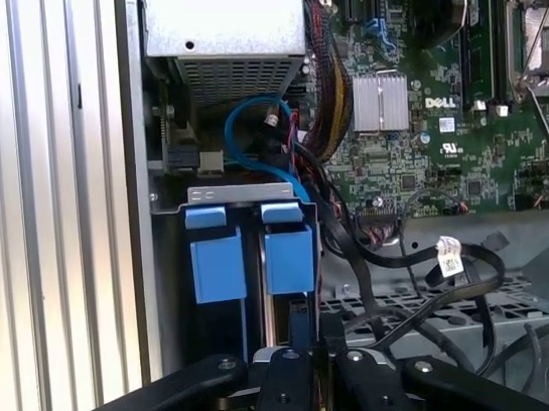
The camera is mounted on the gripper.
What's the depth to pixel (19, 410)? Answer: Around 30.5 cm.
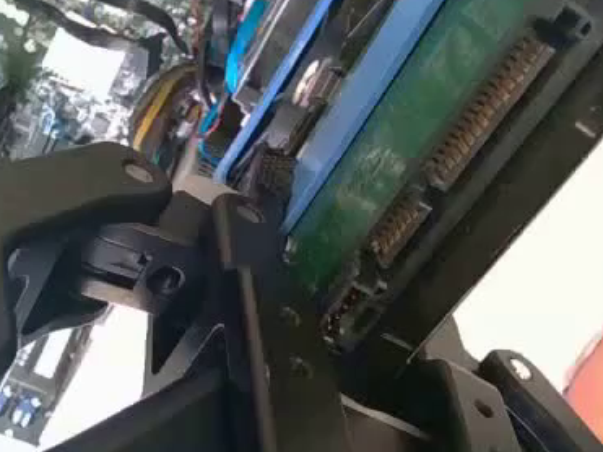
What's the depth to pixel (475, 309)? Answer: Around 56.7 cm.
